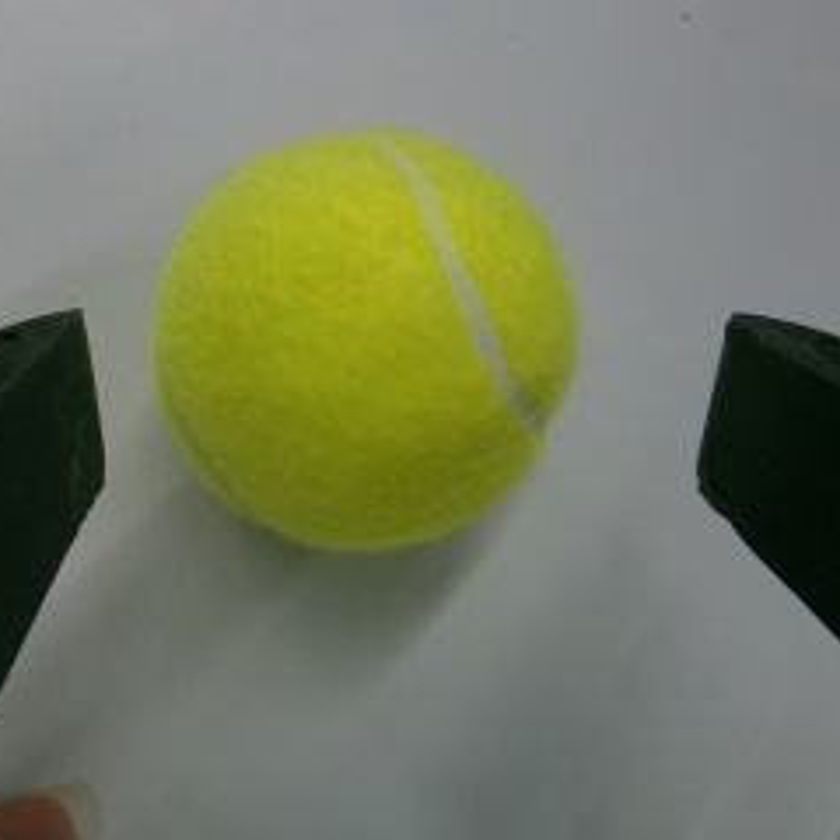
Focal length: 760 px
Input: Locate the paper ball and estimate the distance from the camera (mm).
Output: not in this picture
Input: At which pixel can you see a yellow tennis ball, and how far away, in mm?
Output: [365, 334], 98 mm
